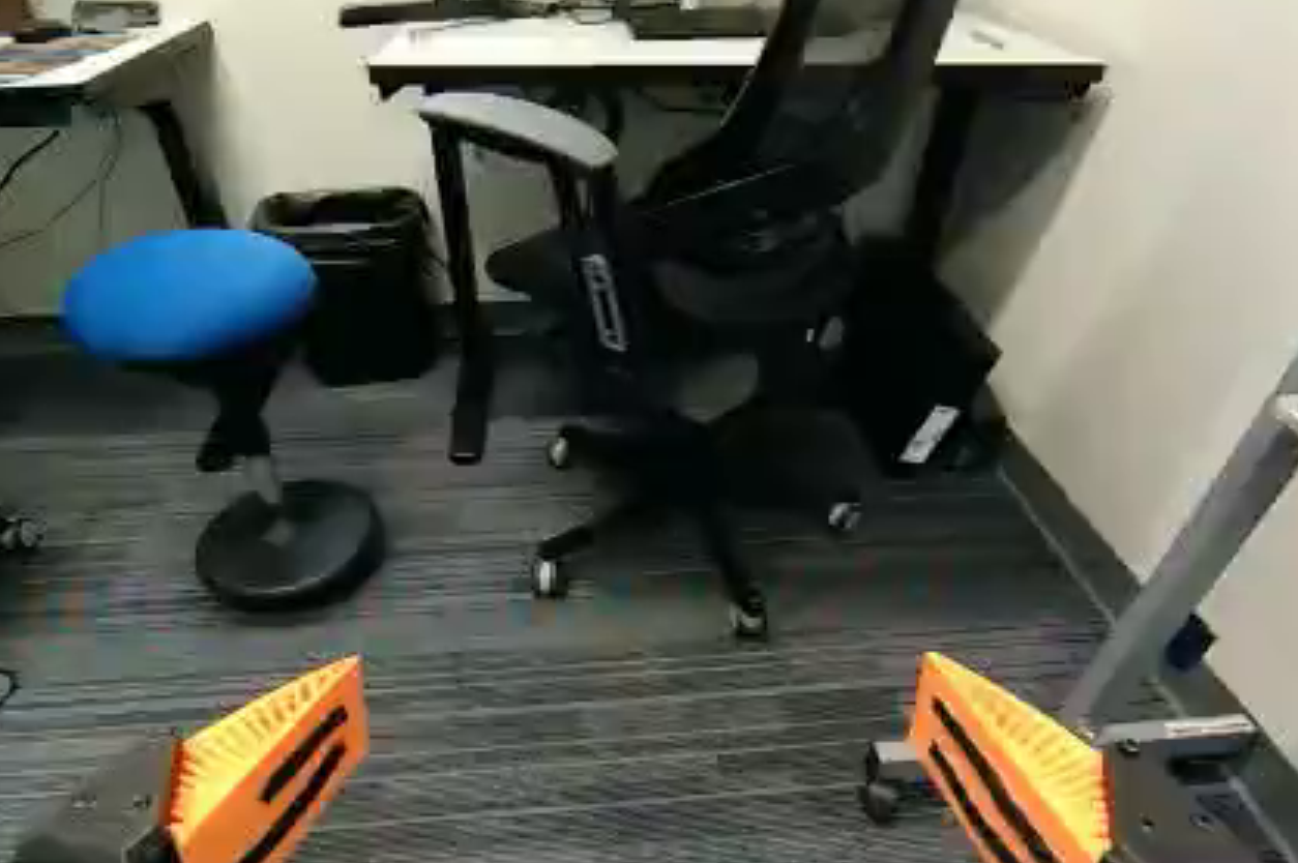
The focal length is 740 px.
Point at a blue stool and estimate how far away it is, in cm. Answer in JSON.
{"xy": [203, 308], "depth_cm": 94.1}
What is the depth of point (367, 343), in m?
1.819
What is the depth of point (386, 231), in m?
1.663
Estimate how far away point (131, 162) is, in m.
1.725
